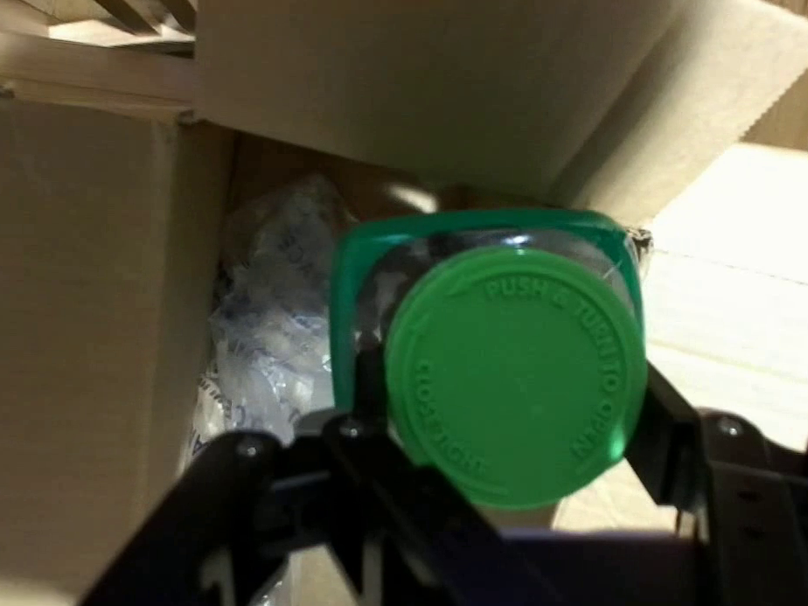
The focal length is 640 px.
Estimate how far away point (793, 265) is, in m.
0.510
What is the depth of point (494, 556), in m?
0.081
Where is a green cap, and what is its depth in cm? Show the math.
Pixel: (515, 352)
Endpoints: (515, 248), (515, 508)
Span in the image = 508 − 248 = 260 px
Actual span ≈ 5.8 cm
Depth = focal length × actual span / span in the image = 640 × 5.8 / 260 = 14.3 cm
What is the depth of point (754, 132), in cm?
131.6
